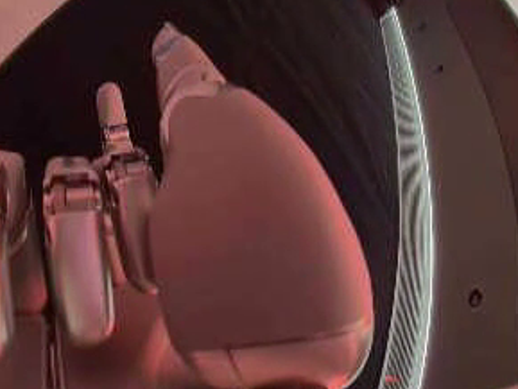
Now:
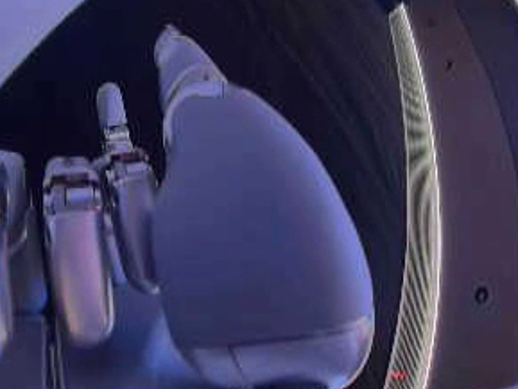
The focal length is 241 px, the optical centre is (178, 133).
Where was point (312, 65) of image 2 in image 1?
[302, 69]
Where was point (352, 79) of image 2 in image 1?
[342, 83]
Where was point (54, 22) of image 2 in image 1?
[22, 36]
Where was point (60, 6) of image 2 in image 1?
[26, 20]
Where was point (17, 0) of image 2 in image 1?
out of view
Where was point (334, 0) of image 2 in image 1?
[324, 4]
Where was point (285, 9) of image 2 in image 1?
[274, 13]
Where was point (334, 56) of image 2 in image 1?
[324, 60]
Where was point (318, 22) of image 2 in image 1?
[307, 26]
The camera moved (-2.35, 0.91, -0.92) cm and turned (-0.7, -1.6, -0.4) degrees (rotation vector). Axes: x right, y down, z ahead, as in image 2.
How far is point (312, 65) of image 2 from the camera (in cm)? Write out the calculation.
Same point in image 1: (302, 69)
Lens distortion: too large to triangulate
Depth by eye: about 97.4 cm
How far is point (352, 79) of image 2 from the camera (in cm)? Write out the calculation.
Same point in image 1: (342, 83)
Lens distortion: too large to triangulate
Depth by eye: about 107.5 cm
